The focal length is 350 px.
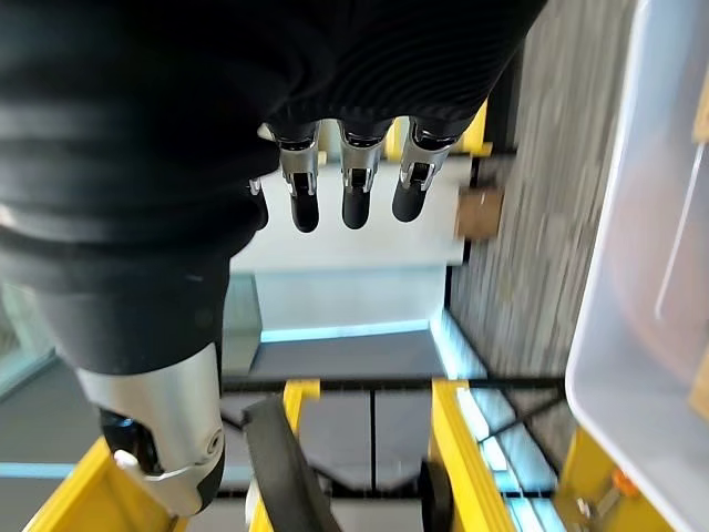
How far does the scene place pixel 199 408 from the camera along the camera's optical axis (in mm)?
72

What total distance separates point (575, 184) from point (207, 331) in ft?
4.042

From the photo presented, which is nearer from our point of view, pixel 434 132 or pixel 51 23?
pixel 51 23

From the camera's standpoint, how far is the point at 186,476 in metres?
0.076

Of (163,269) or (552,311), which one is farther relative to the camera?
(552,311)

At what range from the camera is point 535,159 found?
1187 mm

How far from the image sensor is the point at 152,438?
0.227 feet

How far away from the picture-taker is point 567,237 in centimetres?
108.1

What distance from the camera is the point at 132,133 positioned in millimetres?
45

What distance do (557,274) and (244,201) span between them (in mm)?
1309

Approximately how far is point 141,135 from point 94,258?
0.019 m

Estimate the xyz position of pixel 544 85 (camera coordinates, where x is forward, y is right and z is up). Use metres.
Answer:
(1.098, 0.650, 0.619)

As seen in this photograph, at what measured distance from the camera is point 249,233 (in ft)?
0.213

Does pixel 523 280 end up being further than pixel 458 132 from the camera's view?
Yes

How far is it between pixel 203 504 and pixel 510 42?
0.121 metres

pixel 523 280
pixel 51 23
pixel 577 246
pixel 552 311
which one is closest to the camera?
pixel 51 23

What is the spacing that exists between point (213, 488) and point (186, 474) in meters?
0.012

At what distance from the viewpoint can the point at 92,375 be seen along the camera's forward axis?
62mm

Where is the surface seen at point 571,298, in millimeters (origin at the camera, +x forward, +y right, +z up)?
(1095, 730, -49)

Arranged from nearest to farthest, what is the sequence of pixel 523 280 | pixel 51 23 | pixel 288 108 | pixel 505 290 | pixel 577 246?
1. pixel 51 23
2. pixel 288 108
3. pixel 577 246
4. pixel 523 280
5. pixel 505 290

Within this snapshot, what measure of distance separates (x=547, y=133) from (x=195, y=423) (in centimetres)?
135.0

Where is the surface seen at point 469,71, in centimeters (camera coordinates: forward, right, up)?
(7.3, 2.8, 4.4)

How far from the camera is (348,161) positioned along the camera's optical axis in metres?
0.155
